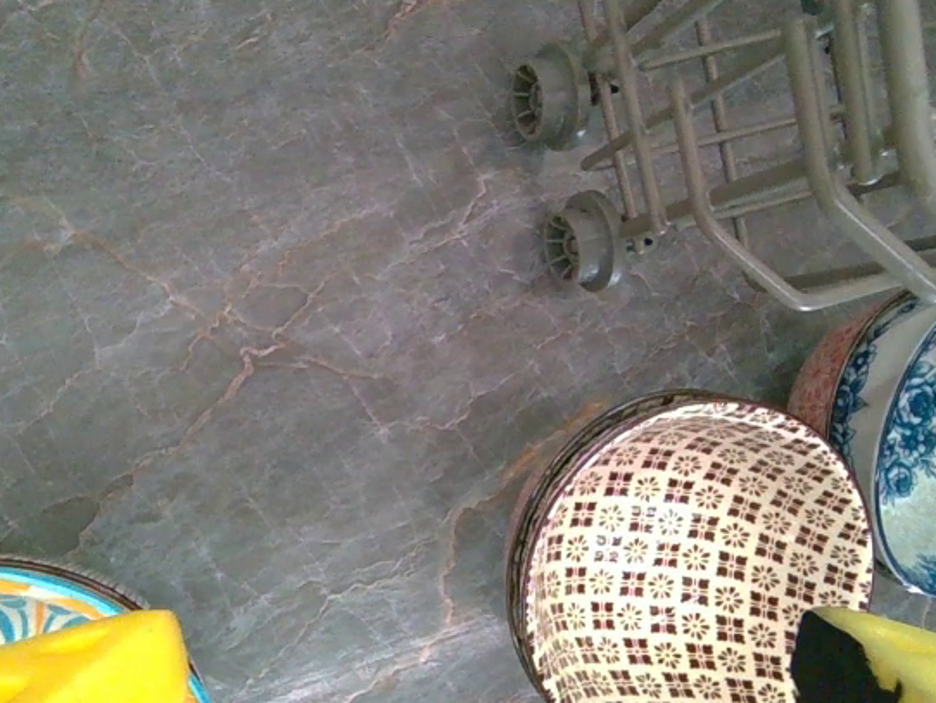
To tow the dish rack at (871, 133) closer to the centre of the photo, which side of it should the rope be tied to, right or left? Return JSON.
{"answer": "left"}

With 12 o'clock as straight ahead, which is closer to the direction of the brown-and-white lattice-patterned bowl at (679, 538) for a viewer at the camera looking where it looks: 9 o'clock or 3 o'clock? Return JSON.
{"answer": "3 o'clock"}

In a selfie-style mirrored version of this photo, is the brown-and-white lattice-patterned bowl at (679, 538) on the left side? Return JSON.
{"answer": "yes"}

Would nudging the camera rightward bring the dish rack at (871, 133) closer to the middle of the view? Return JSON.
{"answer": "yes"}

